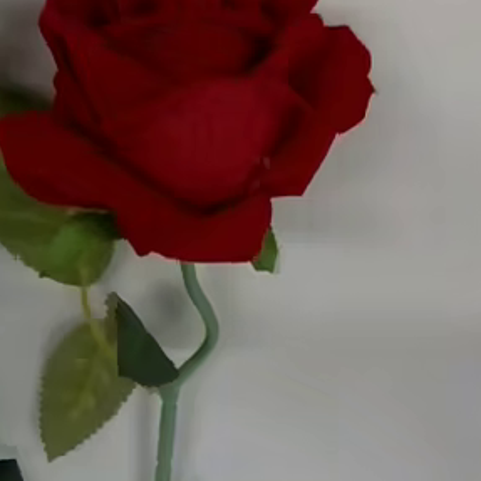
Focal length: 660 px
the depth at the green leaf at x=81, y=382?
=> 9.0 inches
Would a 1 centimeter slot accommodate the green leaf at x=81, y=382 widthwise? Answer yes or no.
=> no
